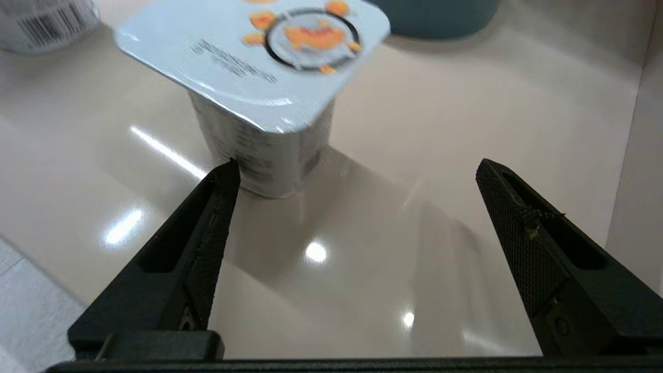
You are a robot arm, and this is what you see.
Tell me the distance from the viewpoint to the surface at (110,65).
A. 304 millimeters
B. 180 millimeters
B

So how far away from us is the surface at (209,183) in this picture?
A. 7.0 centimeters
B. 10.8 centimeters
B

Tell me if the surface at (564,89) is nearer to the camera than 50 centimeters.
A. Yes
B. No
A

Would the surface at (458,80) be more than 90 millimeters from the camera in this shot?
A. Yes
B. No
A

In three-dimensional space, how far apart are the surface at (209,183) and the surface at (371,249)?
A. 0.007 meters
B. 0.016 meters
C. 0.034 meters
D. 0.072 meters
D

